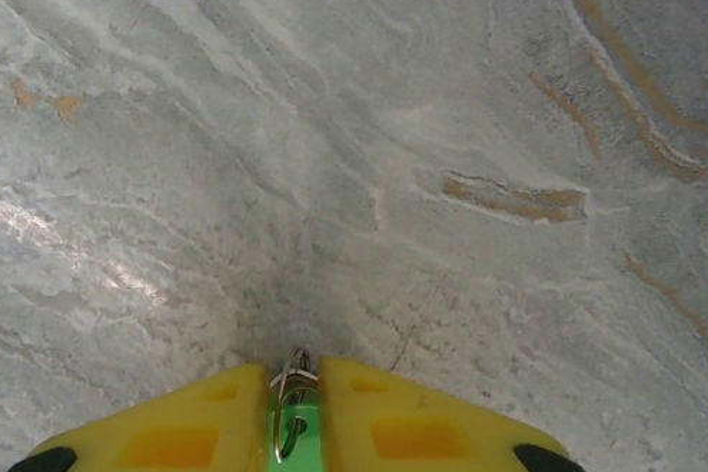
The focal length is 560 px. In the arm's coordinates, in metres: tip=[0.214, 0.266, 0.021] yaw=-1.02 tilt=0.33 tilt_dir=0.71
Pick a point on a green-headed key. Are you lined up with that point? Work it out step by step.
Green-headed key: pixel (295, 468)
Spot straight below the gripper: (297, 371)
Offset right in the picture ≈ 0.000 m
Offset up in the picture ≈ -0.020 m
Picture right, in the arm's axes = (cos(yaw), sin(yaw)) = (cos(-1.02), sin(-1.02)) = (0.523, -0.852)
Picture up, in the arm's axes = (-sin(yaw), cos(yaw)) = (0.852, 0.523)
Move = offset right · picture right + offset up · picture up = 0.000 · (0.523, -0.852) + (-0.020) · (0.852, 0.523) = (-0.017, -0.010) m
Target = tip + move = (0.214, 0.266) + (-0.017, -0.010) = (0.197, 0.256) m
Distance to move = √((-0.017)² + (-0.010)²) = 0.01972 m
Lined up (within 0.02 m)? 0.01972 < 0.02, so yes
